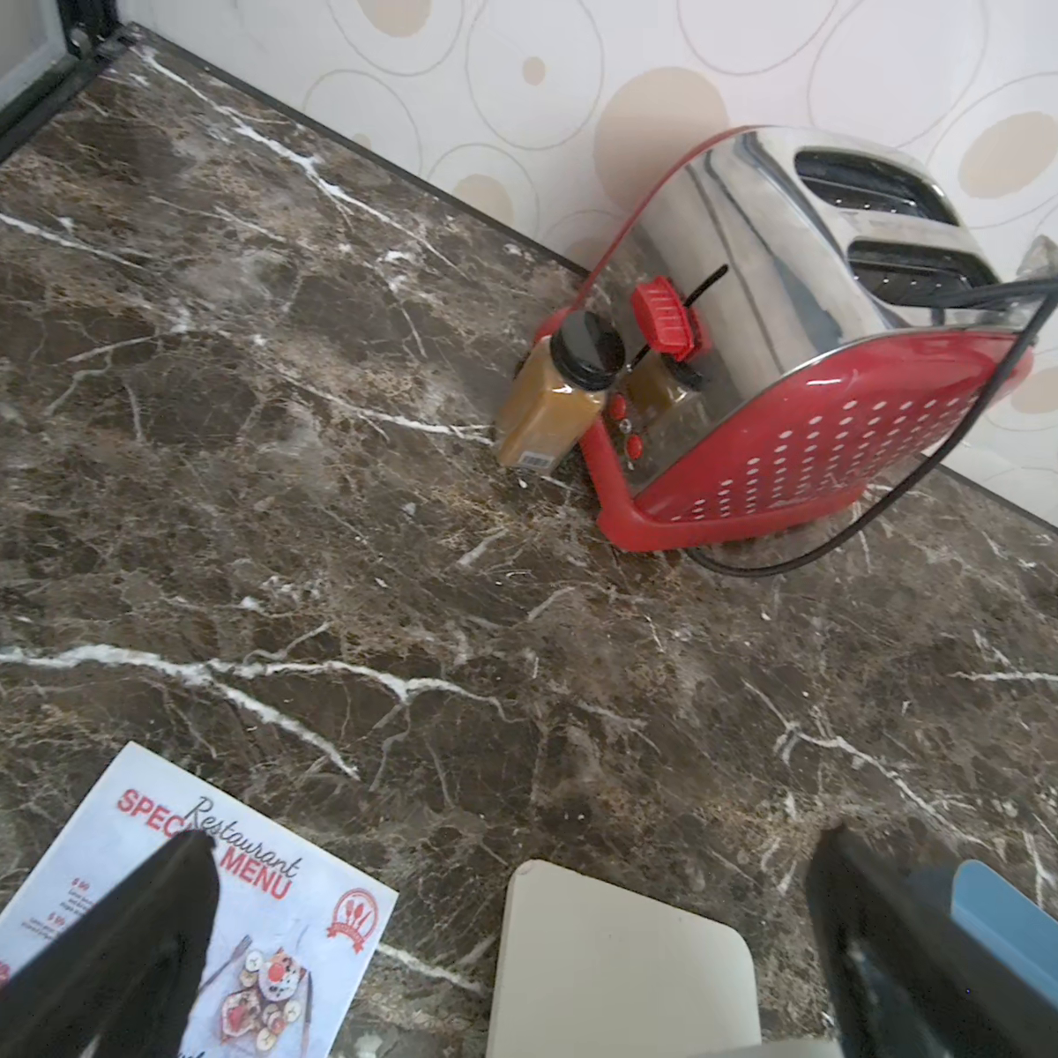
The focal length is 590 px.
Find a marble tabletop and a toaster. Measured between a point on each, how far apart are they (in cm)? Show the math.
Marble tabletop: pixel (311, 569), depth ≈ 32.8 cm
Toaster: pixel (752, 276), depth ≈ 30.3 cm
Gap across the image ≈ 27.4 cm
Depth gap = 32.8 − 30.3 = 2.5 cm
Total distance = √(gap across the image² + depth gap²) = √(27.4² + 2.5²) = 27.5 cm
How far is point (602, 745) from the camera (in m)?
0.352
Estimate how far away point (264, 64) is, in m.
0.474
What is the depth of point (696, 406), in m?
0.330
